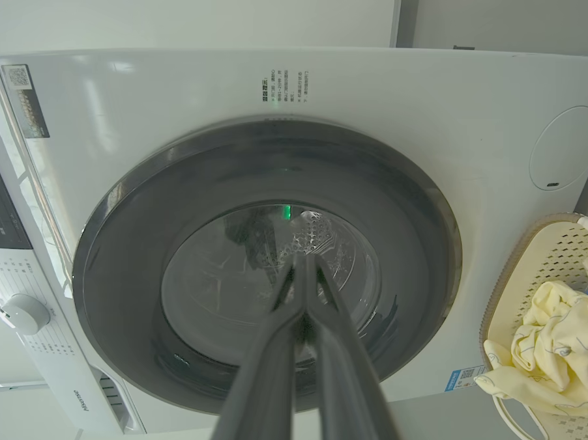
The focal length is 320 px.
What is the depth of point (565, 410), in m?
0.354
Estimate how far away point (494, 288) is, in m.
0.417
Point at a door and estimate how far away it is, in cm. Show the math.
Pixel: (138, 247)
Edges: (74, 297), (456, 222)
Size in pixels = √((456 − 74)² + (297 − 222)²) = 389 px
Actual size ≈ 38.0 cm
Distance = focal length × actual size / size in pixels = 320 × 38.0 / 389 = 31.3 cm
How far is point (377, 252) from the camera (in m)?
0.376
